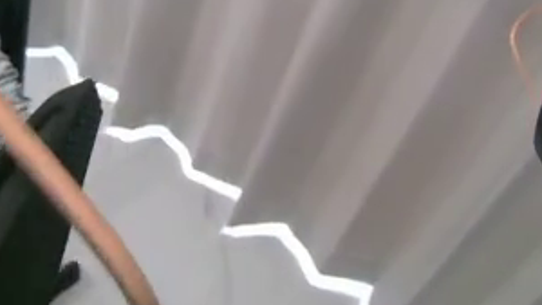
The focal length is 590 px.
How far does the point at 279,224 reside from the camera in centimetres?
141.7

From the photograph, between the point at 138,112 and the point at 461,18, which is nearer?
the point at 461,18

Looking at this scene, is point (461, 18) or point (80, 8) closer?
point (461, 18)

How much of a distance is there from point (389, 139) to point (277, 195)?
13.43 inches

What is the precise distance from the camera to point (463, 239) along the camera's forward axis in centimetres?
114.6

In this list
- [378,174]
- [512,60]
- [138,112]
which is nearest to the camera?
[512,60]

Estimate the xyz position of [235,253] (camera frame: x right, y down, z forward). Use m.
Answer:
(-0.079, 0.228, 1.353)

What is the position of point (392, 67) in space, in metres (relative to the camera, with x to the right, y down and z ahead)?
(0.226, -0.158, 1.071)

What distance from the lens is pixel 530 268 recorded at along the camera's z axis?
1.084 meters

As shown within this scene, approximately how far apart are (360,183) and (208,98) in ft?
1.336

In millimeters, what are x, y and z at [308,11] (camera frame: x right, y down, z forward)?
(72, -274, 1114)

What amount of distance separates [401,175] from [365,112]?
146mm

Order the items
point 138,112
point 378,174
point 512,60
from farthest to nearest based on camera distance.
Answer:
point 138,112, point 378,174, point 512,60

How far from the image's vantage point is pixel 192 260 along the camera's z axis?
130.3 cm

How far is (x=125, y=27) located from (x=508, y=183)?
3.021ft

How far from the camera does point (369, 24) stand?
105.5cm

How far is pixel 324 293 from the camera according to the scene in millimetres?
1358

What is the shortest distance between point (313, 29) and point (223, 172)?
0.481 meters

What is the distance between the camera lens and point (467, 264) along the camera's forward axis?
117.2 cm

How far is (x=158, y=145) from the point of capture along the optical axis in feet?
4.929

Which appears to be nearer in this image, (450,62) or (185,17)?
(450,62)

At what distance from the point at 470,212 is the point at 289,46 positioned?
478 mm

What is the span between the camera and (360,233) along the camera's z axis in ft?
4.249
